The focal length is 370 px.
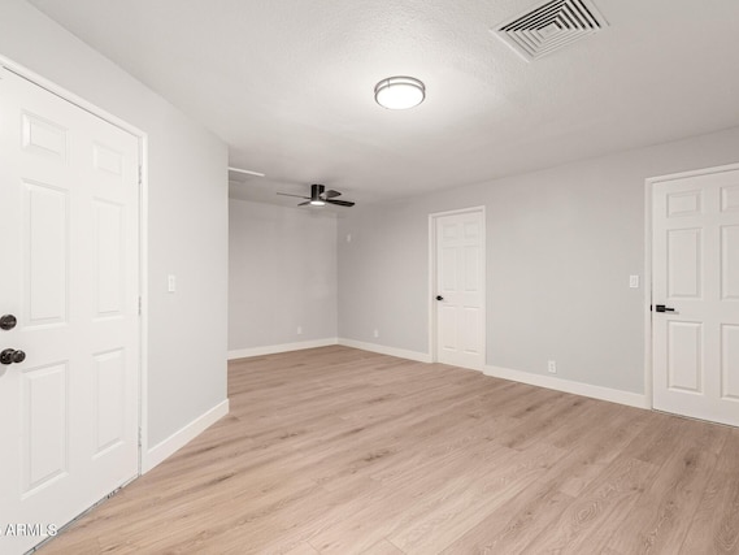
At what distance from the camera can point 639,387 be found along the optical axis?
3.57m

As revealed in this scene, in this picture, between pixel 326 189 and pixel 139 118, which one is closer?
pixel 139 118

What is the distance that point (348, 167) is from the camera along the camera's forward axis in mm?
4330

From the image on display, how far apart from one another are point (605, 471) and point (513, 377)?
2211mm

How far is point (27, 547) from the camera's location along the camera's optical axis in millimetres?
1722

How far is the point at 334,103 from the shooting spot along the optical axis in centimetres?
273

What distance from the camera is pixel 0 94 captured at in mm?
1614

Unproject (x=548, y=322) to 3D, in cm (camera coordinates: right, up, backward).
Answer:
(212, -53, -427)

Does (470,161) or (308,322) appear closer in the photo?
(470,161)

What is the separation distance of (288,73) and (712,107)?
123 inches

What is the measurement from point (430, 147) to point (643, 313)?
2.67m

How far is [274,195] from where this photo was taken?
5.87 meters

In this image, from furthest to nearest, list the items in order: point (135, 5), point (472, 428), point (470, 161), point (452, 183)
1. point (452, 183)
2. point (470, 161)
3. point (472, 428)
4. point (135, 5)

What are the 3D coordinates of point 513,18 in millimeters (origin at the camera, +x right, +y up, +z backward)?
(714, 1275, -1798)

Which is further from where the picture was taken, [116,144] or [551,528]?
[116,144]

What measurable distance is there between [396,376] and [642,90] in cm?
384

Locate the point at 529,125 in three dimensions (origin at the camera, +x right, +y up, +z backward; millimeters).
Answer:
(1356, 1284, -3077)

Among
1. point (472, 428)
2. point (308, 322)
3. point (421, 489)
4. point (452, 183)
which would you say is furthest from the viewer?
point (308, 322)

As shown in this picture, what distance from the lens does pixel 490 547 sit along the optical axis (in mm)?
1723

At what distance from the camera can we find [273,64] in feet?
7.38

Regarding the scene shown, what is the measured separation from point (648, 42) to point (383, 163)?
2575mm

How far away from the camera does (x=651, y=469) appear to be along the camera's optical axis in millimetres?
2389

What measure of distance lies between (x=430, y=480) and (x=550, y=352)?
2619 millimetres
